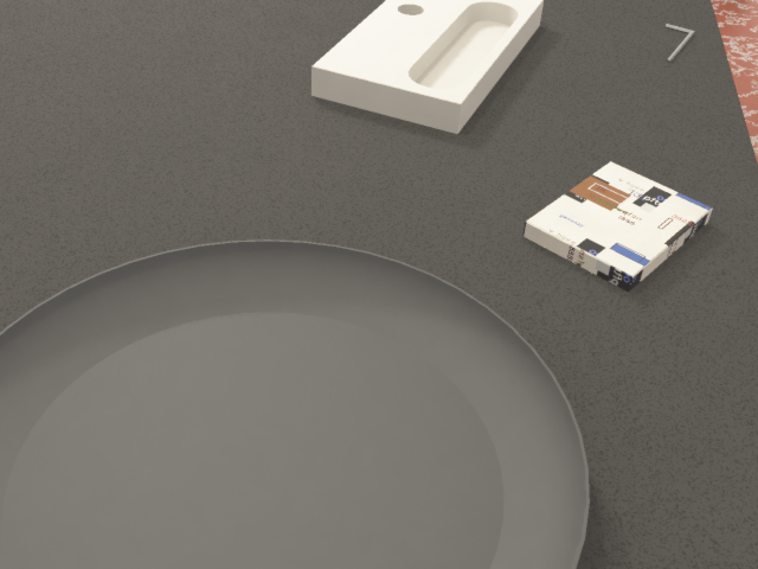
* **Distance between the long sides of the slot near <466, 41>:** 0.04 m
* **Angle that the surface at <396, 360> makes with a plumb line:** 90 degrees
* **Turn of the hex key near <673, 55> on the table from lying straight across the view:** 59 degrees
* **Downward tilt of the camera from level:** 40 degrees
